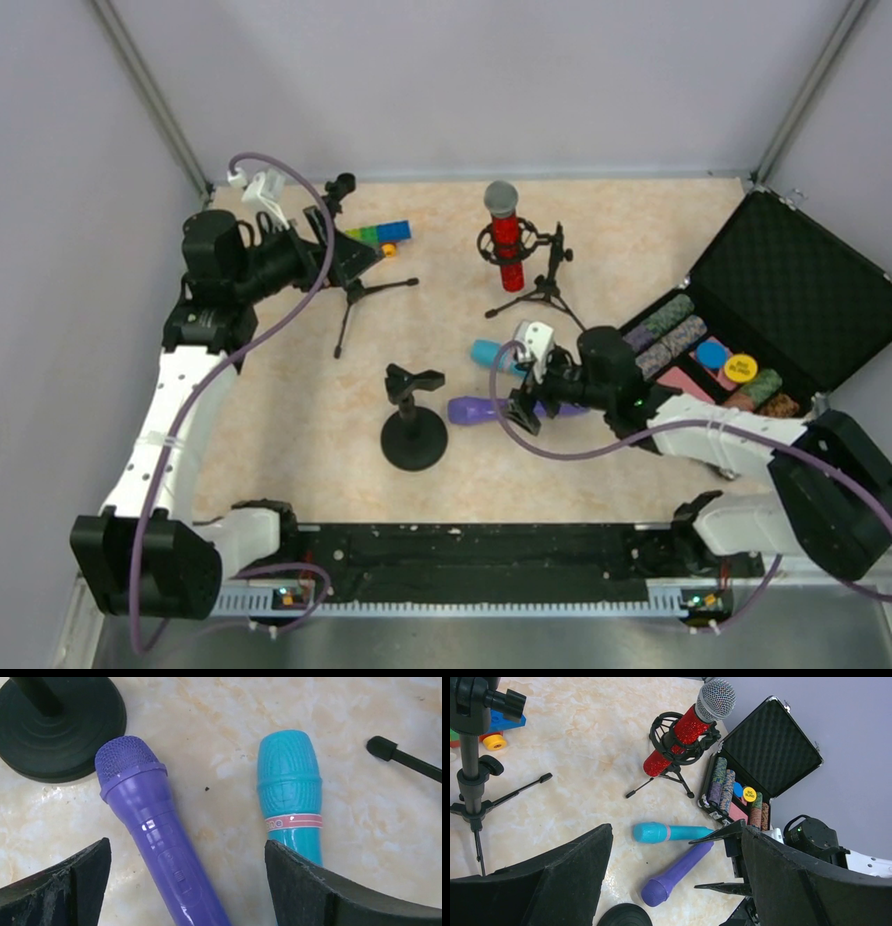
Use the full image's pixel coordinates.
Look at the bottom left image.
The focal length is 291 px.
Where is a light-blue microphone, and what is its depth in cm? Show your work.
Location: (290, 785)
Edge pixels: (259, 798), (321, 797)
Size in pixels = √((321 - 259)² + (798 - 797)²) = 62 px
True size ≈ 4.1 cm
Depth = focal length · true size / size in pixels = 291 · 4.1 / 62 = 19.2 cm
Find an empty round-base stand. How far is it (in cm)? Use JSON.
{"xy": [55, 718], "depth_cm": 22.7}
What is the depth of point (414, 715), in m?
0.254
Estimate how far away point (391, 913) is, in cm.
6.2
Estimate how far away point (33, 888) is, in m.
0.085
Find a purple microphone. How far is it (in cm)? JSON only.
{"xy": [169, 859], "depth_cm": 18.5}
